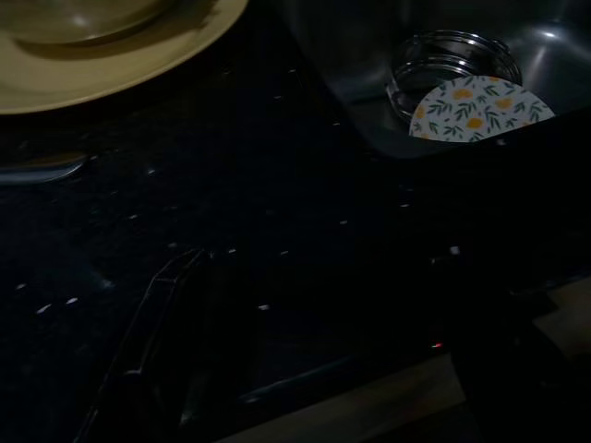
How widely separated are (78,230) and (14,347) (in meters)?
0.04

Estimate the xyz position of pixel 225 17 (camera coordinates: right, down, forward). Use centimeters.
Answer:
(-4.5, -12.4, 23.1)

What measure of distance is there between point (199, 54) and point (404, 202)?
0.547 feet

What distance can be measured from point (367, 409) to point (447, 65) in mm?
518

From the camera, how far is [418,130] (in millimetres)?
443

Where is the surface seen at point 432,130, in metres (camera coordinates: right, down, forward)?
(0.160, -0.104, 0.445)

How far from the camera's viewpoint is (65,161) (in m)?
0.17

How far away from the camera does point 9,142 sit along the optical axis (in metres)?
0.20

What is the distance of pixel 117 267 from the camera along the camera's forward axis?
0.430 ft

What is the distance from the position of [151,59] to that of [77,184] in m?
0.11

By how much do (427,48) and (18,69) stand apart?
476 millimetres

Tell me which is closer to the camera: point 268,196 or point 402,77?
point 268,196

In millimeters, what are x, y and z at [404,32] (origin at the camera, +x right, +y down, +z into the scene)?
(152, -264, 532)

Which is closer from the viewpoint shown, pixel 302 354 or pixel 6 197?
pixel 302 354

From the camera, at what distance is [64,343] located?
0.381 ft

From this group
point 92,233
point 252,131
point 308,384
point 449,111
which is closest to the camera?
point 308,384

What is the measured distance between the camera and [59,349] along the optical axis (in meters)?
0.12

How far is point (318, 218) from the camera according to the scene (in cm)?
13.5

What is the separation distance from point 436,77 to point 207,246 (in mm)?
489

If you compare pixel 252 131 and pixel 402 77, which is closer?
pixel 252 131

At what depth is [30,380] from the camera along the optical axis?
0.11 meters

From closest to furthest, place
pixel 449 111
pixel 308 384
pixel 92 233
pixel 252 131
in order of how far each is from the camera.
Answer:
1. pixel 308 384
2. pixel 92 233
3. pixel 252 131
4. pixel 449 111

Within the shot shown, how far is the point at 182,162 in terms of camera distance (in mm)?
162
